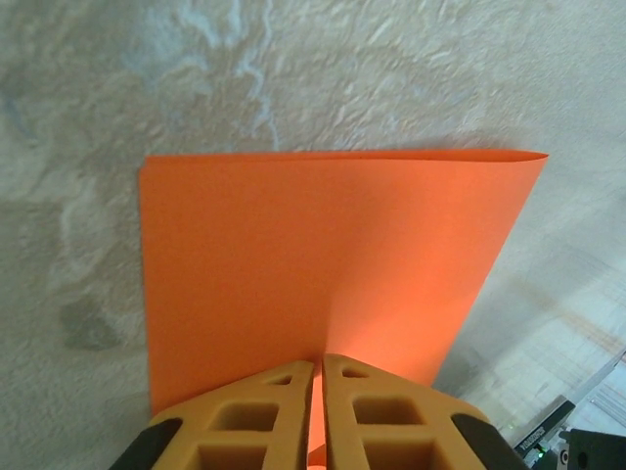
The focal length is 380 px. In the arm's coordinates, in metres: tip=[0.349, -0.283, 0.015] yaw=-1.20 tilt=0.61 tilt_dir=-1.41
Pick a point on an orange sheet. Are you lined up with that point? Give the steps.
Orange sheet: at (284, 257)
Where the gripper would land, going straight down: (312, 371)
Offset right in the picture ≈ -0.008 m
Offset up in the picture ≈ 0.041 m
Picture right, in the arm's axes = (cos(yaw), sin(yaw)) = (cos(-1.20), sin(-1.20)) = (0.362, -0.932)
Picture up, in the arm's axes = (-sin(yaw), cos(yaw)) = (0.932, 0.362)
Move = offset right * picture right + offset up * picture up = -0.008 * (0.362, -0.932) + 0.041 * (0.932, 0.362) = (0.035, 0.022) m
New position = tip + move = (0.349, -0.283) + (0.035, 0.022) = (0.384, -0.261) m
Distance to move = sqrt(0.035^2 + 0.022^2) = 0.041 m
Lined up (within 0.02 m)? 0.041 >= 0.02, so no
